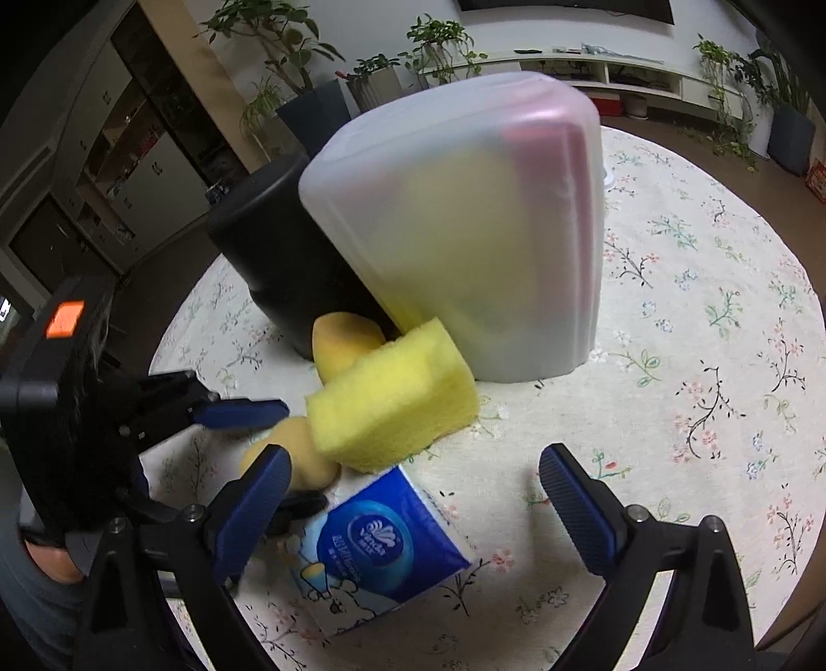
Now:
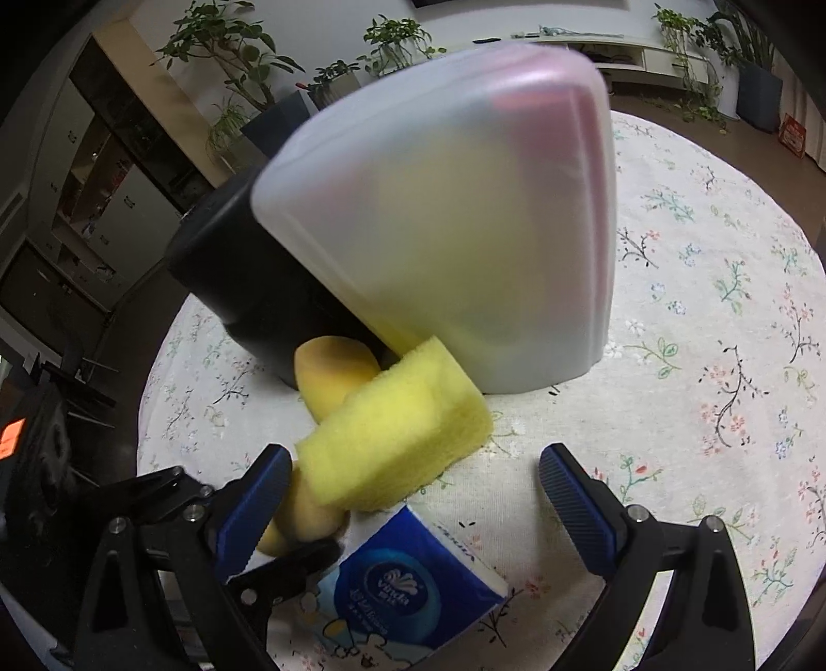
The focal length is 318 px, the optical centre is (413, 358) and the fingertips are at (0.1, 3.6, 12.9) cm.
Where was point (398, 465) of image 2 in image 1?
[392, 425]
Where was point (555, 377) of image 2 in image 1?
[542, 372]
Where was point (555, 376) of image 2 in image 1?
[542, 372]
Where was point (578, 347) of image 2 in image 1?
[564, 347]
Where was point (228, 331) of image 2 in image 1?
[254, 298]
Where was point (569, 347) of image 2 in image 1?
[555, 346]
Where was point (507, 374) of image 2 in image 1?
[497, 361]
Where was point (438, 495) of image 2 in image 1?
[424, 465]
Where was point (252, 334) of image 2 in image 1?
[275, 303]
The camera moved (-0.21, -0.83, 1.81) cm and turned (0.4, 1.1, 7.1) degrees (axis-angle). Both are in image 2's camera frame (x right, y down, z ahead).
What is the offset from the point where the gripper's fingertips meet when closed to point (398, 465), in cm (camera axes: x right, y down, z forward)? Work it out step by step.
Match in image 1: (392, 425)
Lens distortion: too large to triangulate
Depth by eye ≈ 9.6 cm
Right of the camera = (x − centre x) × depth / focal length = (398 − 413) × 9.6 / 318 = -0.5 cm
Down from the camera = (y − centre y) × depth / focal length = (465 − 358) × 9.6 / 318 = 3.2 cm
Offset = (right, down, depth) − fingertips = (-0.5, 3.2, 9.6) − (0.1, 3.6, 12.9) = (-0.6, -0.4, -3.3) cm
Would the fingertips close on that exact spot? maybe
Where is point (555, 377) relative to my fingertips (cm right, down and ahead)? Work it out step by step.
Match in image 1: (542, 372)
Lens distortion: too large to triangulate
Depth by eye ≈ 12.9 cm
Right of the camera ≈ 6.2 cm
Down from the camera ≈ 0.8 cm
Offset = (right, down, depth) − fingertips = (6.2, 0.8, 12.9) − (0.1, 3.6, 12.9) = (6.1, -2.8, 0.0) cm
Would the fingertips close on that exact spot? no
